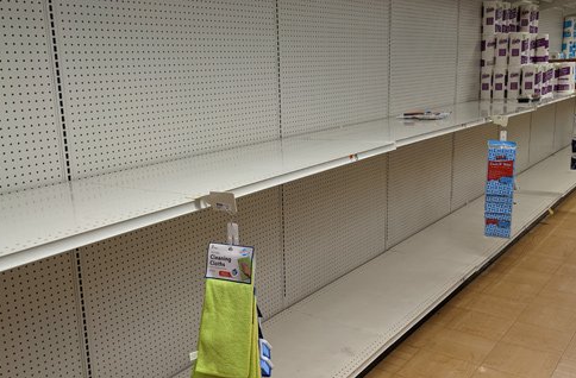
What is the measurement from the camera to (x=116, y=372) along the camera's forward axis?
1952mm

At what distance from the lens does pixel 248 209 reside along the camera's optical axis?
8.07 ft

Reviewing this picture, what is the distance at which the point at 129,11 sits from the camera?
1.86m

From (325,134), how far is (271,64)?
425mm

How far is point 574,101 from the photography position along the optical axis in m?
7.91

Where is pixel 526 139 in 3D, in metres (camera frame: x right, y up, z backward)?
(2.54, 0.52, -6.10)

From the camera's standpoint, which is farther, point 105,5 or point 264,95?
point 264,95

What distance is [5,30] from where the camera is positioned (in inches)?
60.4

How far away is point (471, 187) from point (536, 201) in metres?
0.55

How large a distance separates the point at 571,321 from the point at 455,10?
2304 millimetres

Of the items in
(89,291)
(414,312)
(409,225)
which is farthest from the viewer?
(409,225)

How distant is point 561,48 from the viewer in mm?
6547

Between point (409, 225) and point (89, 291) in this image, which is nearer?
point (89, 291)

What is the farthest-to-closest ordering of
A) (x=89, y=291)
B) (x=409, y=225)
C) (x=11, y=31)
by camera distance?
(x=409, y=225) > (x=89, y=291) > (x=11, y=31)

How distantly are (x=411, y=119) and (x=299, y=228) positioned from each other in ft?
3.18

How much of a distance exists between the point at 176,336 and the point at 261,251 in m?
0.57

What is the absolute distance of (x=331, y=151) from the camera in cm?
212

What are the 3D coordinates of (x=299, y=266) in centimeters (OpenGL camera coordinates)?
(6, -39, -284)

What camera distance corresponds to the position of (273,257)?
8.68 ft

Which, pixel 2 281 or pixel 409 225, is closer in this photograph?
pixel 2 281

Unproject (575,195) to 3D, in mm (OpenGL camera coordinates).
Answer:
(3010, -70, -5974)

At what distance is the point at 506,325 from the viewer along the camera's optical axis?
297 centimetres

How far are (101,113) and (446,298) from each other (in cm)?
226
